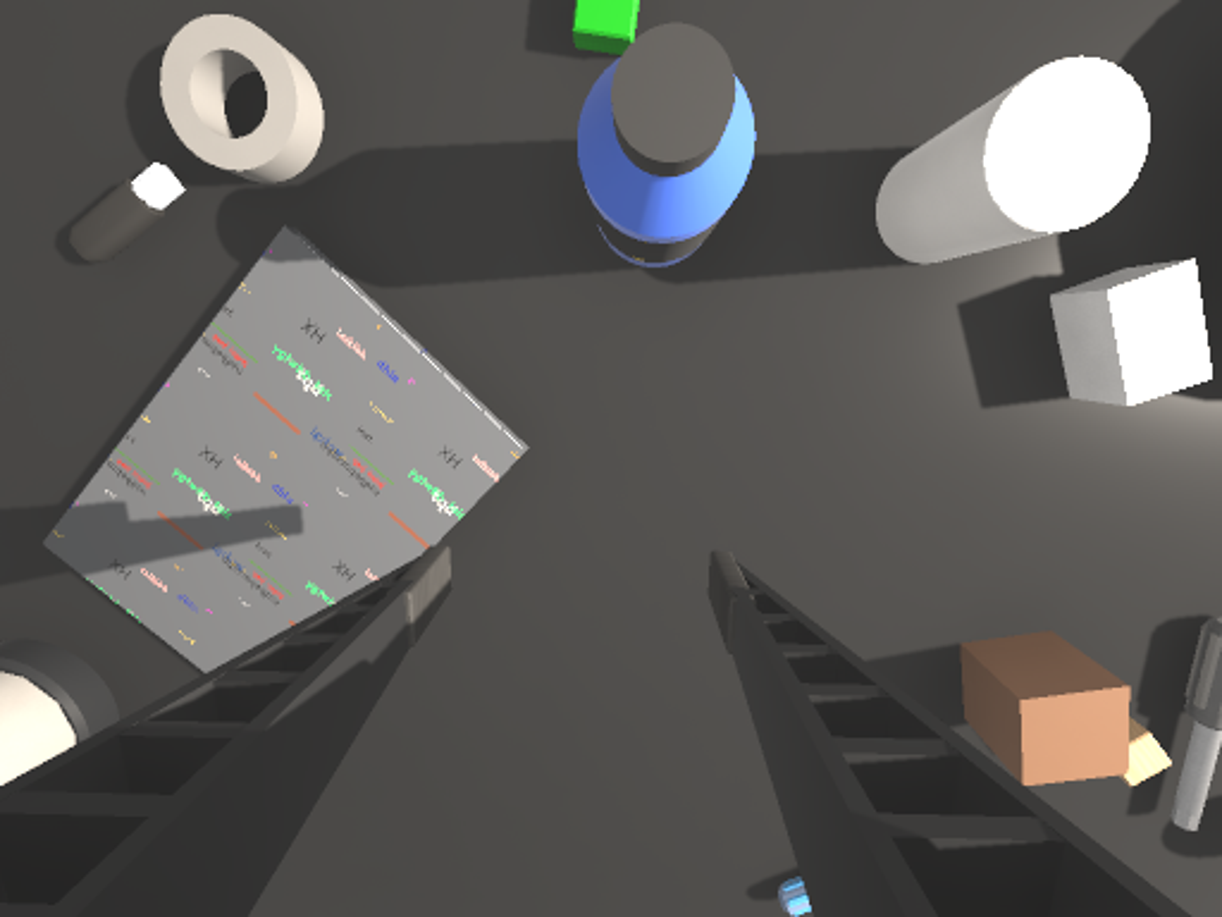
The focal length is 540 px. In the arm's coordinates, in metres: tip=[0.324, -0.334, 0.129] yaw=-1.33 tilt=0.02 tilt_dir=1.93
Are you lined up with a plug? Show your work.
Plug: at (125, 213)
Going straight down, the gripper lands at: (604, 464)
Gap right in the image ≈ -0.211 m
Gap up in the image ≈ 0.111 m
Image right, in the arm's axes = (cos(yaw), sin(yaw)) = (cos(-1.33), sin(-1.33)) = (0.238, -0.971)
Image up, in the arm's axes = (-sin(yaw), cos(yaw)) = (0.971, 0.238)
Move = gap right × image right + gap up × image up = -0.211 × (0.238, -0.971) + 0.111 × (0.971, 0.238) = (0.058, 0.231) m
Goal = tip + move = (0.324, -0.334) + (0.058, 0.231) = (0.382, -0.103) m
Distance to move = √(0.058² + 0.231²) = 0.238 m
Lined up (within 0.02 m)? 0.238 ≥ 0.02, so no
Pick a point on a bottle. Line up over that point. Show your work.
Bottle: at (664, 144)
Going straight down, the gripper lands at: (604, 464)
Gap right in the image ≈ 0.020 m
Gap up in the image ≈ 0.107 m
Image right, in the arm's axes = (cos(yaw), sin(yaw)) = (cos(-1.33), sin(-1.33)) = (0.238, -0.971)
Image up, in the arm's axes = (-sin(yaw), cos(yaw)) = (0.971, 0.238)
Move = gap right × image right + gap up × image up = 0.020 × (0.238, -0.971) + 0.107 × (0.971, 0.238) = (0.109, 0.006) m
Goal = tip + move = (0.324, -0.334) + (0.109, 0.006) = (0.433, -0.328) m
Distance to move = √(0.109² + 0.006²) = 0.109 m
Lined up already (within 0.02 m)? 0.109 ≥ 0.02, so no
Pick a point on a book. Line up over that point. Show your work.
Book: at (282, 464)
Going straight down, the gripper lands at: (604, 464)
Gap right in the image ≈ -0.155 m
Gap up in the image ≈ 0.000 m
Image right, in the arm's axes = (cos(yaw), sin(yaw)) = (cos(-1.33), sin(-1.33)) = (0.238, -0.971)
Image up, in the arm's axes = (-sin(yaw), cos(yaw)) = (0.971, 0.238)
Move = gap right × image right + gap up × image up = -0.155 × (0.238, -0.971) + 0.000 × (0.971, 0.238) = (-0.037, 0.151) m
Goal = tip + move = (0.324, -0.334) + (-0.037, 0.151) = (0.287, -0.183) m
Distance to move = √((-0.037)² + 0.151²) = 0.155 m
Lined up already (within 0.02 m)? 0.155 ≥ 0.02, so no
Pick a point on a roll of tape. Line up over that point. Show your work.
Roll of tape: at (208, 82)
Going straight down, the gripper lands at: (604, 464)
Gap right in the image ≈ -0.166 m
Gap up in the image ≈ 0.163 m
Image right, in the arm's axes = (cos(yaw), sin(yaw)) = (cos(-1.33), sin(-1.33)) = (0.238, -0.971)
Image up, in the arm's axes = (-sin(yaw), cos(yaw)) = (0.971, 0.238)
Move = gap right × image right + gap up × image up = -0.166 × (0.238, -0.971) + 0.163 × (0.971, 0.238) = (0.119, 0.200) m
Goal = tip + move = (0.324, -0.334) + (0.119, 0.200) = (0.443, -0.134) m
Distance to move = √(0.119² + 0.200²) = 0.233 m
Lined up already (within 0.02 m)? 0.233 ≥ 0.02, so no
